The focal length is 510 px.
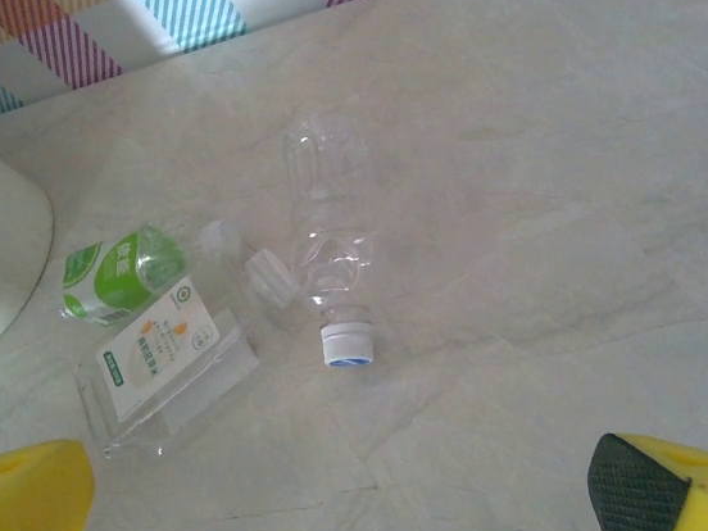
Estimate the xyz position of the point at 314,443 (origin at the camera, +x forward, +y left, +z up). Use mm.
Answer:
(315, 25, -112)

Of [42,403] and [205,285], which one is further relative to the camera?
[42,403]

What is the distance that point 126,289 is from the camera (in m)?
0.364

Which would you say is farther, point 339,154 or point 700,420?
point 339,154

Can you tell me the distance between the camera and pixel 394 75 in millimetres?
419

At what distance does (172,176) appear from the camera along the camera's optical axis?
0.472 meters

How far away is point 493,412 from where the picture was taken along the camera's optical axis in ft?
0.938

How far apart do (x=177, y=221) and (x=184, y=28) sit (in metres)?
0.229

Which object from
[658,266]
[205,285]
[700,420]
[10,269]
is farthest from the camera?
[10,269]

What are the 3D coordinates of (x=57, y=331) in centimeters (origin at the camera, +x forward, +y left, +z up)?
(44.4, 27.1, -6.0)

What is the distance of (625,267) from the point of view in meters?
0.293

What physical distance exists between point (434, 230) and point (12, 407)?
395mm

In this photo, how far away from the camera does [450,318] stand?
1.041 feet

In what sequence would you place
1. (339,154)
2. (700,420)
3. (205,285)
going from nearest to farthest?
(700,420) → (205,285) → (339,154)

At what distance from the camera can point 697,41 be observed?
334mm

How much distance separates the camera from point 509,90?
37.1 centimetres

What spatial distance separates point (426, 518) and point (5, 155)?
0.640m

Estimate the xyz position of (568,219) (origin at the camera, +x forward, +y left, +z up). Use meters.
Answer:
(0.316, -0.132, 0.028)

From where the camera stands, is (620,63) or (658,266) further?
(620,63)

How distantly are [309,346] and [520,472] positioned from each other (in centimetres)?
15.1

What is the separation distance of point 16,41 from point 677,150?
25.74 inches

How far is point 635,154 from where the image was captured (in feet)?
1.042

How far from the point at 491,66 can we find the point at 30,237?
17.59 inches
